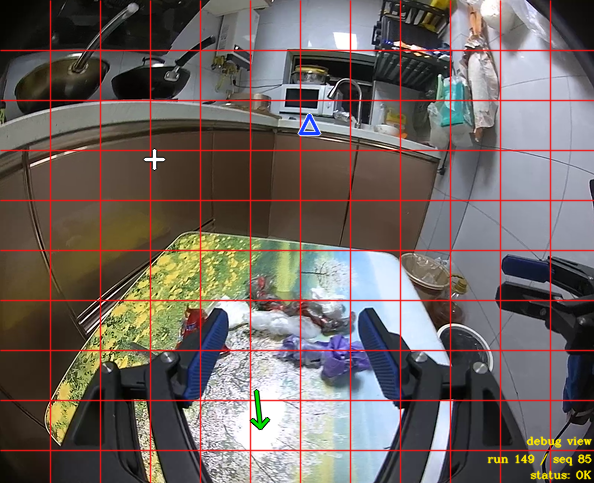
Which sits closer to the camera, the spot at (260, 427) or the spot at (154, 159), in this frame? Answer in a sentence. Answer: Of the spot at (260, 427) and the spot at (154, 159), nearest the camera position is the spot at (260, 427).
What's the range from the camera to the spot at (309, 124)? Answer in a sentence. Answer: From where the picture was taken, the spot at (309, 124) is about 106.9 cm away.
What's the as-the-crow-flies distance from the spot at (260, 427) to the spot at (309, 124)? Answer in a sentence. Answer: From the spot at (260, 427) to the spot at (309, 124) it is 122.8 cm.
